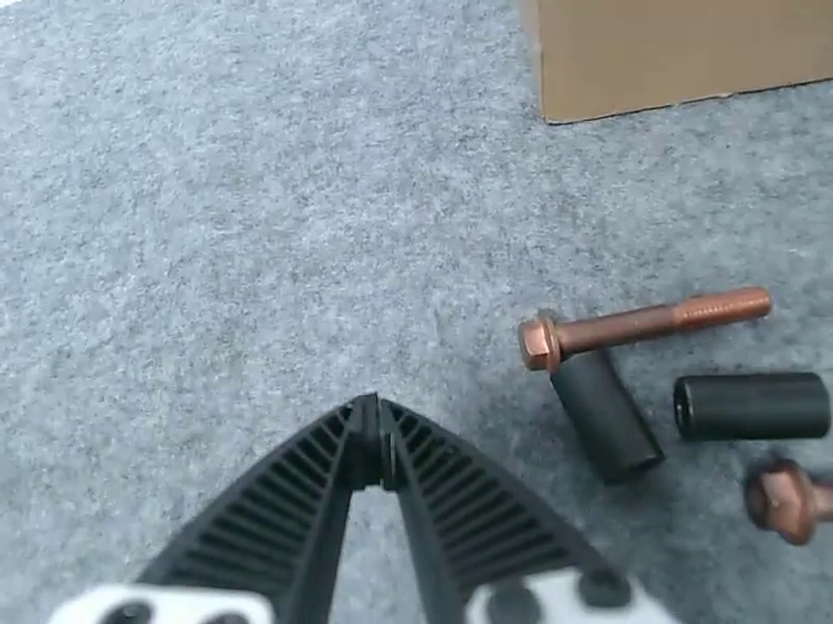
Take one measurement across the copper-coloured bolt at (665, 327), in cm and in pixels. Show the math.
Real span ≈ 7.3 cm
Edge pixels: (521, 345), (762, 316)
Span in pixels = √((762 − 521)² + (345 − 316)²) = 243 px
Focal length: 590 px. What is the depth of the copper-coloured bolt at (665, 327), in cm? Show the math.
Distance from the camera = focal length × real span / span in pixels = 590 × 7.3 / 243 = 17.7 cm
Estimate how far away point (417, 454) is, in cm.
10.6
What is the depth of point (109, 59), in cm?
33.2
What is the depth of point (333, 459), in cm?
10.7
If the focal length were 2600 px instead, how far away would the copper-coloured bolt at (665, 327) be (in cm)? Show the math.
Distance from the camera = focal length × real span / span in pixels = 2600 × 7.3 / 243 = 78.1 cm
